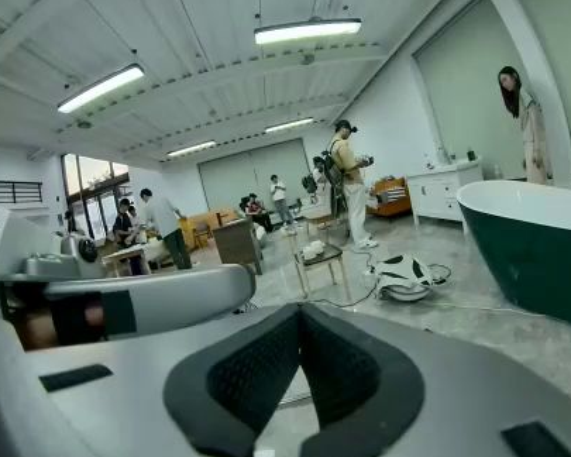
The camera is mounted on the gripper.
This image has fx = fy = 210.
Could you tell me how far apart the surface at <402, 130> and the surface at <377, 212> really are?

1.56 m

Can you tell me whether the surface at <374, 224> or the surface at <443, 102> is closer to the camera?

The surface at <443, 102>

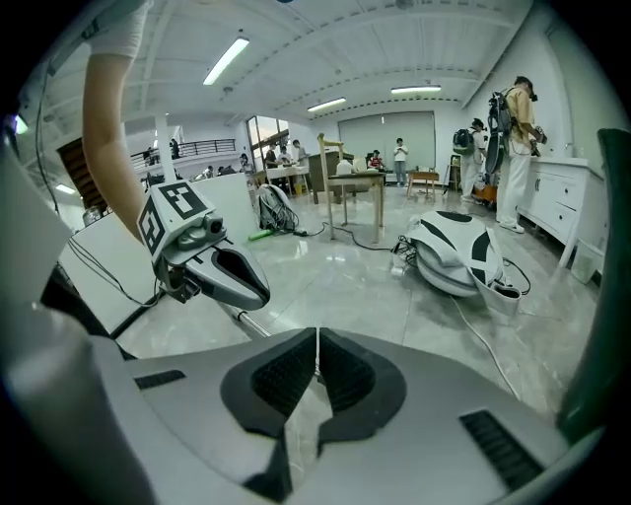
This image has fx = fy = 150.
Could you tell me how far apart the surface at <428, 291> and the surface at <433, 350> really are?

0.25 m

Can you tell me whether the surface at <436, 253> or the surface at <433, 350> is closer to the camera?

The surface at <433, 350>

